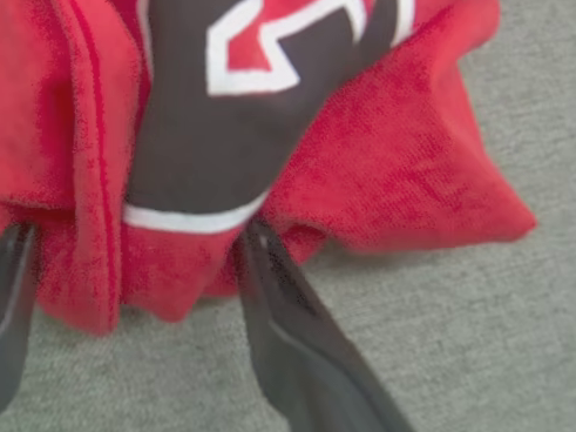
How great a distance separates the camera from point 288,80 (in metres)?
0.075

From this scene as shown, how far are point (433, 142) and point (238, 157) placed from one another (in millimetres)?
41

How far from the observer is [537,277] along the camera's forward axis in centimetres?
14.5

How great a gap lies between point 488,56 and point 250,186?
9.5 cm

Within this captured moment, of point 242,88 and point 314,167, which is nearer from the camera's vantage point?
point 242,88

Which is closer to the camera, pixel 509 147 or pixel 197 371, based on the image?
pixel 197 371

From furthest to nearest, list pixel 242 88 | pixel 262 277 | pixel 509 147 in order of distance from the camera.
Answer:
pixel 509 147 > pixel 262 277 > pixel 242 88

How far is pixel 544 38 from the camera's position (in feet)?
0.536

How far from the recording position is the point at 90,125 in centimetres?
7.0

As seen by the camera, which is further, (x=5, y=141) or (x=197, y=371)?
(x=197, y=371)

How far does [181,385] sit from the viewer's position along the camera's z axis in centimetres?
10.9

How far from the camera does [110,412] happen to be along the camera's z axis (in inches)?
4.07

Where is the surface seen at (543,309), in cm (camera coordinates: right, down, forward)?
(5.3, 2.0, 14.4)

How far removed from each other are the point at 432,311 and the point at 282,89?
7.5 cm

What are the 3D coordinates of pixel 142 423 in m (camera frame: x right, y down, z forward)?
(-0.026, 0.039, 0.105)

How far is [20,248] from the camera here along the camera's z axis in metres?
0.084

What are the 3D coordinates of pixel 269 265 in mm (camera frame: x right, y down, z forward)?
(-3, 8, 95)

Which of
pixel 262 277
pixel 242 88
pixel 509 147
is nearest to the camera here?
pixel 242 88

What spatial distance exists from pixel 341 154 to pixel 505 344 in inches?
2.39

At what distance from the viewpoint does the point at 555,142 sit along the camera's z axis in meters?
0.156

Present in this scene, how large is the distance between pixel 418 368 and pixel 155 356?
0.054m

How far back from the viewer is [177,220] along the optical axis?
8.0cm

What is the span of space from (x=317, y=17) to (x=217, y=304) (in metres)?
0.059
